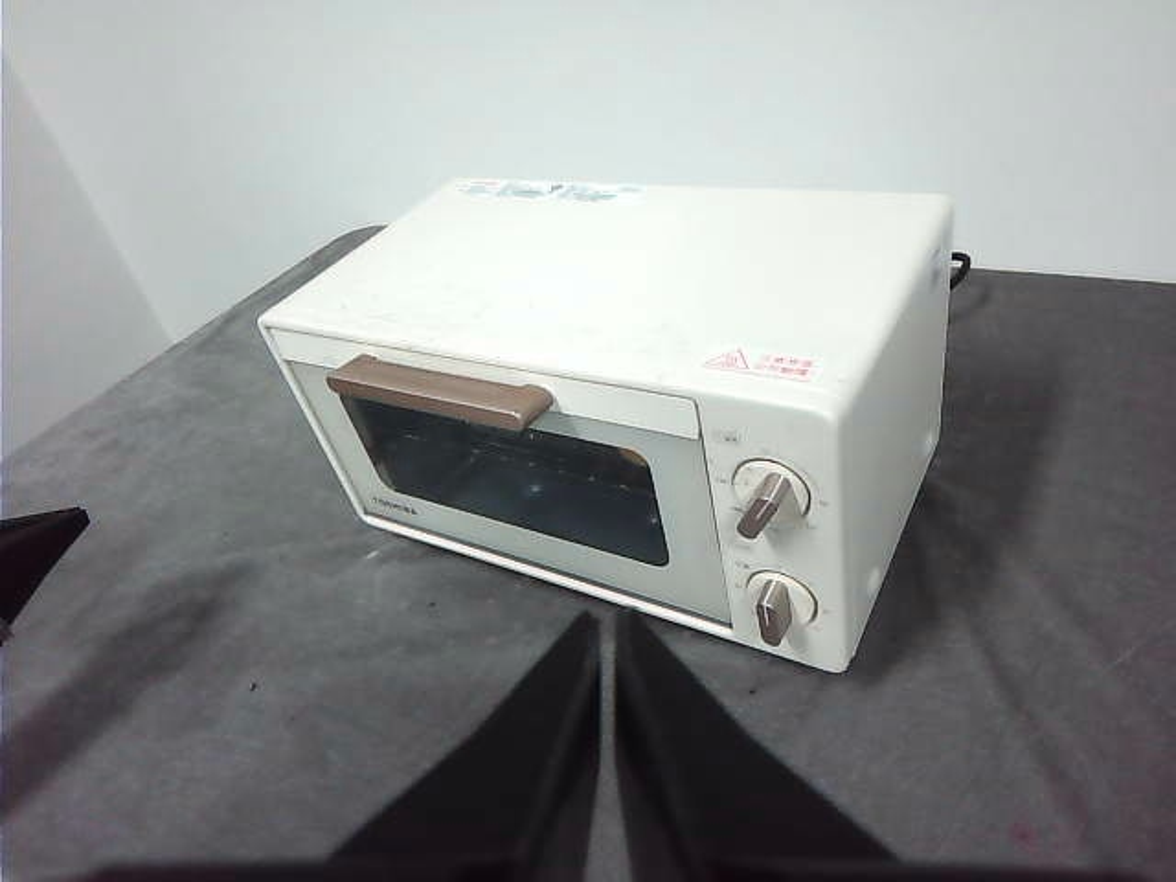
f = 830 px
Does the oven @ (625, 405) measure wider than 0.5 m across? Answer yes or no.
No
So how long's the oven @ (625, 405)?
Probably 419 mm.
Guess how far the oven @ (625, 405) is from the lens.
Depth: 395 mm.
